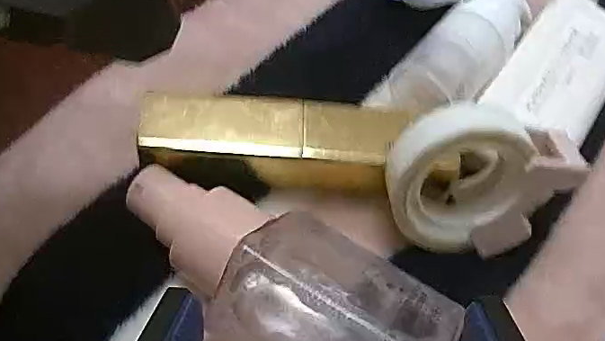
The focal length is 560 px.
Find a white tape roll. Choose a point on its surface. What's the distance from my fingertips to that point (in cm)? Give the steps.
Where the fingertips would meet: pixel (330, 316), depth: about 12.9 cm
White tape roll: pixel (484, 131), depth: about 13.0 cm
Forward = object depth - fingertip depth = 13.0 - 12.9 = 0.1 cm
Right of the fingertips: about 3.7 cm
Down from the fingertips: about -4.4 cm
Straight-line distance = sqrt(forward^2 + right^2 + down^2) = sqrt(0.1^2 + 3.7^2 + (-4.4)^2) = 5.7 cm
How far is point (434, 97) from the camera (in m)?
0.159
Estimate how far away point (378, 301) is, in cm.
11.9
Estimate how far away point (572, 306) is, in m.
0.146
